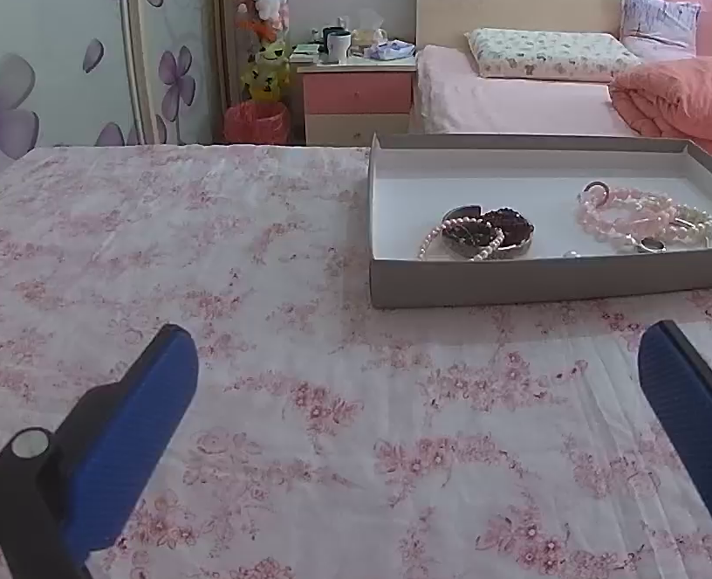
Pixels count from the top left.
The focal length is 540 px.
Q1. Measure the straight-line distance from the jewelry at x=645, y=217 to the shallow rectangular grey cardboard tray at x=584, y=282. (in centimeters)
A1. Approx. 12.1 cm

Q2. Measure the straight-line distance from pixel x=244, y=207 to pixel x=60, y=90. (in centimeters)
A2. Approx. 100.8 cm

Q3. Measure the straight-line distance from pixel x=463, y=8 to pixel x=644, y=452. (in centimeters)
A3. Approx. 218.2 cm

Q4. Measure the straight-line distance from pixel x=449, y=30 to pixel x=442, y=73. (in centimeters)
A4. Approx. 39.7 cm

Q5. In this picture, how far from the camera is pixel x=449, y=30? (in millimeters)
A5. Approx. 2038 mm

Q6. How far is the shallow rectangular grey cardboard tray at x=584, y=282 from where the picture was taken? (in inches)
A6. Approx. 12.0 in

